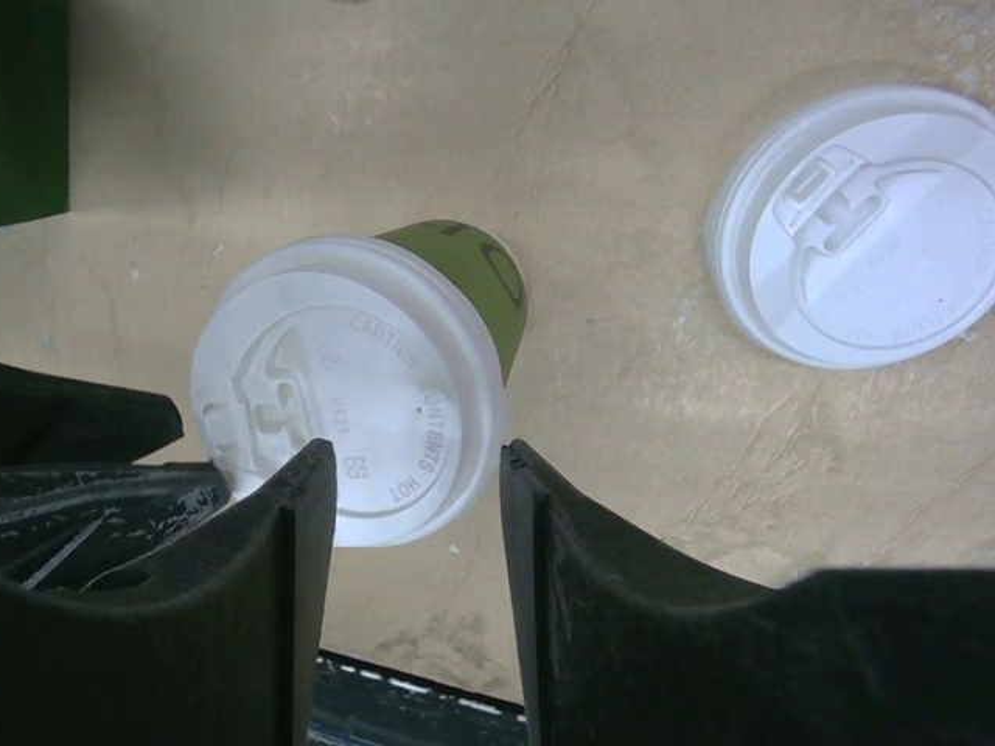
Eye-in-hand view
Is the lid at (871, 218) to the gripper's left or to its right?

right

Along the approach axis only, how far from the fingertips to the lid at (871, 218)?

8.4 cm

